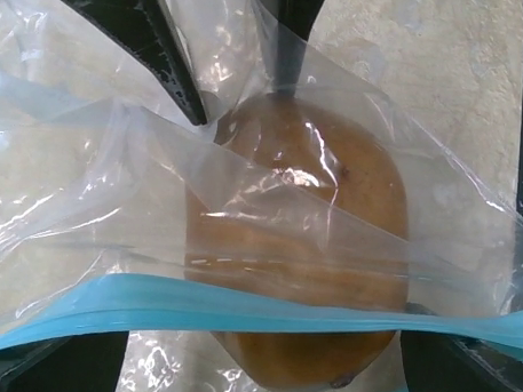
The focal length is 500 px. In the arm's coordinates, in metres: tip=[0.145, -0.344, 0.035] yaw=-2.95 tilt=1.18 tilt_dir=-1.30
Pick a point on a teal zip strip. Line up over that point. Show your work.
Teal zip strip: pixel (137, 302)
Where the gripper would land: (261, 316)
Gap right in the picture ~ -0.012 m
Gap up in the picture ~ -0.006 m, after correcting for the viewing angle (in raw pixels, the point is above the landing spot)
Picture right, in the arm's axes = (cos(yaw), sin(yaw)) = (cos(-2.95), sin(-2.95)) = (-0.982, -0.190)
Picture up, in the arm's axes = (-sin(yaw), cos(yaw)) = (0.190, -0.982)
Move = gap right * picture right + gap up * picture up = -0.012 * (-0.982, -0.190) + (-0.006) * (0.190, -0.982) = (0.011, 0.008) m
Goal = tip + move = (0.145, -0.344) + (0.011, 0.008) = (0.156, -0.336) m
Length of the move = sqrt(0.011**2 + 0.008**2) = 0.014 m
Lined up before moving (within 0.02 m)? 0.014 < 0.02, so yes
